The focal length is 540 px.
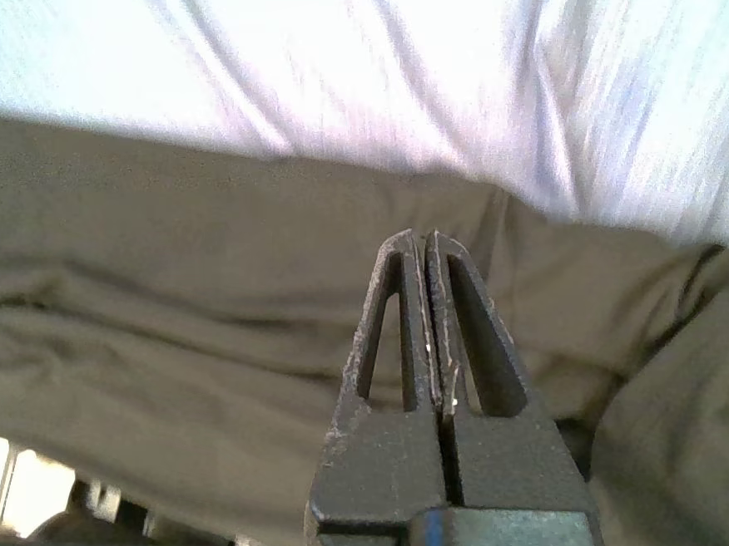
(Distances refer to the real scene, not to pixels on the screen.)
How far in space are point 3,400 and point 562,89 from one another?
0.38 meters

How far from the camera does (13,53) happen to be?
36.0cm

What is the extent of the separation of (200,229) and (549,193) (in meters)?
0.19

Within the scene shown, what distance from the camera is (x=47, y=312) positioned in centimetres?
33.2

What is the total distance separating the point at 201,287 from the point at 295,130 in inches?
4.11

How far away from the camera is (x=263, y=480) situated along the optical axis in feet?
1.00

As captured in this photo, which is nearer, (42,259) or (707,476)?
(707,476)

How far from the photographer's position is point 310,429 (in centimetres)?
29.1

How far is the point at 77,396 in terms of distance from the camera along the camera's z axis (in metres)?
0.33

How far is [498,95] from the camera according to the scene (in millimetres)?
287

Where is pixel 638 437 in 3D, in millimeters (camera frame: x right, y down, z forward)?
(121, 73, 235)

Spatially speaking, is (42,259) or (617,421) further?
(42,259)

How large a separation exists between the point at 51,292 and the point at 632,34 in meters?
0.36

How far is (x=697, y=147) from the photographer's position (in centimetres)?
25.6

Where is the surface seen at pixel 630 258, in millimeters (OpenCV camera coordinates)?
(120, -6, 241)

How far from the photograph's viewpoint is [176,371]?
1.020 feet

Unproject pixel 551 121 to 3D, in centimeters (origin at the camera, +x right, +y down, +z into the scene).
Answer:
(9.5, -7.7, 27.1)

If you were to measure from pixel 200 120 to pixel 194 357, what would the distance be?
142 millimetres

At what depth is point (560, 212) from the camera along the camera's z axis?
0.27 meters

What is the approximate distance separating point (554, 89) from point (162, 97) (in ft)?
0.76

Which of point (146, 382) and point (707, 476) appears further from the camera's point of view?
point (146, 382)
